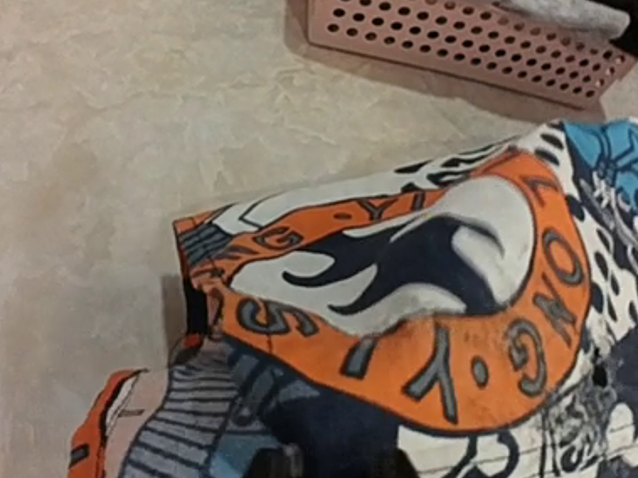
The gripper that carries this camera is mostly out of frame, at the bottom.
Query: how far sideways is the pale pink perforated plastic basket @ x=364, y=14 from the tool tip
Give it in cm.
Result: Right 2.4 cm
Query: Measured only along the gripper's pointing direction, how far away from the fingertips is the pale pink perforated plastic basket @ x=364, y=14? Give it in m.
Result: 0.353 m
